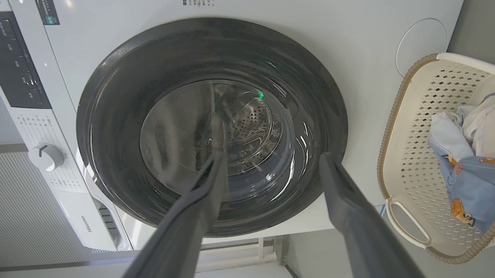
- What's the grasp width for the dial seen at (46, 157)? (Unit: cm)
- I'd put it at 5.3 centimeters.
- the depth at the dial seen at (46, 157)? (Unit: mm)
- 405 millimeters from the camera.
